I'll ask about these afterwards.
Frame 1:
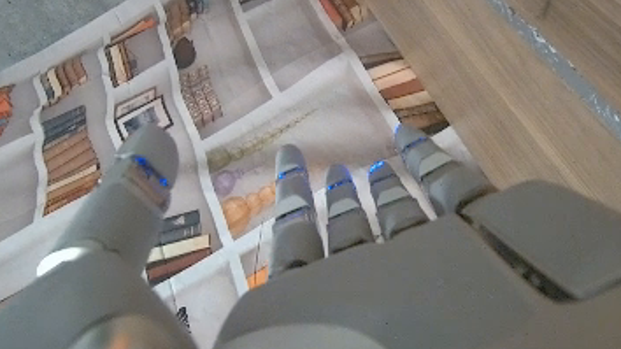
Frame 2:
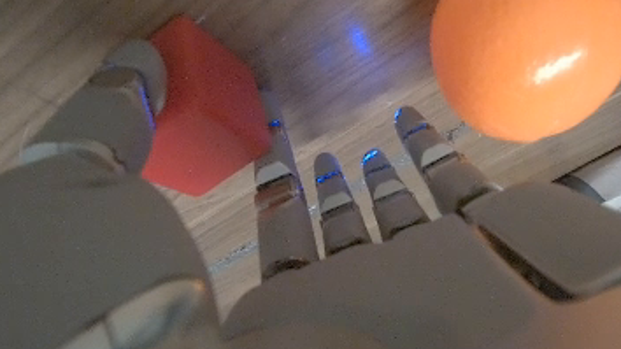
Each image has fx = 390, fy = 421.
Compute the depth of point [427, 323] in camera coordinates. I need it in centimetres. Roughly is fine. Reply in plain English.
The estimated depth of point [427, 323] from the camera is 6cm.
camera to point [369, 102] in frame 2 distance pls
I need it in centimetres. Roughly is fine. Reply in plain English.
Point [369, 102] in frame 2 lies at roughly 22cm from the camera.
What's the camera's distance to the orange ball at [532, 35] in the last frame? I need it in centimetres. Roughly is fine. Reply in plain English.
The orange ball at [532, 35] in the last frame lies at roughly 12cm from the camera.
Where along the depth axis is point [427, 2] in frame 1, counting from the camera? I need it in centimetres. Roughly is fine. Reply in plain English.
The distance between the lens and point [427, 2] in frame 1 is 46cm.
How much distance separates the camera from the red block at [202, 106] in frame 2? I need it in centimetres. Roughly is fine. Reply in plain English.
The picture puts the red block at [202, 106] in frame 2 at a depth of 12cm.
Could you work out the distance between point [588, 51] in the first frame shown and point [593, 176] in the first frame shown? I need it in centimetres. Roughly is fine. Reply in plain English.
A string stretched from point [588, 51] in the first frame shown to point [593, 176] in the first frame shown would measure 10cm.
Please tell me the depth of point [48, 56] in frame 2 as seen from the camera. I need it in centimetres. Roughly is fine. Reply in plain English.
The distance from the camera to point [48, 56] in frame 2 is 14cm.
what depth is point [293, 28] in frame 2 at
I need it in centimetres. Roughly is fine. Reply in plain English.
The z-distance from the camera to point [293, 28] in frame 2 is 16cm.
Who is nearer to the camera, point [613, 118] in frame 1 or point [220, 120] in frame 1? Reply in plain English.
Of point [613, 118] in frame 1 and point [220, 120] in frame 1, nearest the camera position is point [613, 118] in frame 1.
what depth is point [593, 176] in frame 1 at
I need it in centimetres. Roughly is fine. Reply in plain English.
Along the camera's viewing axis, point [593, 176] in frame 1 is 31cm out.
